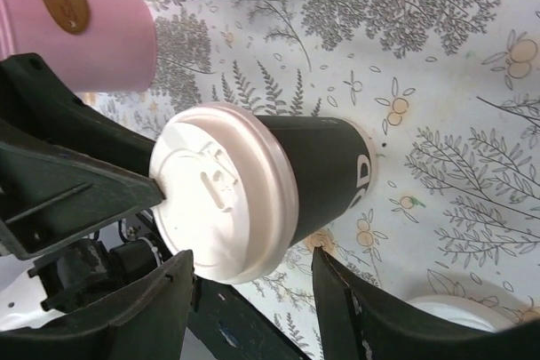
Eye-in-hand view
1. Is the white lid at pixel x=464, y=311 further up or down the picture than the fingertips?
Down
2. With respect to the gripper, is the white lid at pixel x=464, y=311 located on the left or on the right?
Right
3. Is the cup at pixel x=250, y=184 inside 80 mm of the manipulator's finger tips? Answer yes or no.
Yes
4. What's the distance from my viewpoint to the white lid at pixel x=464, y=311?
185 mm
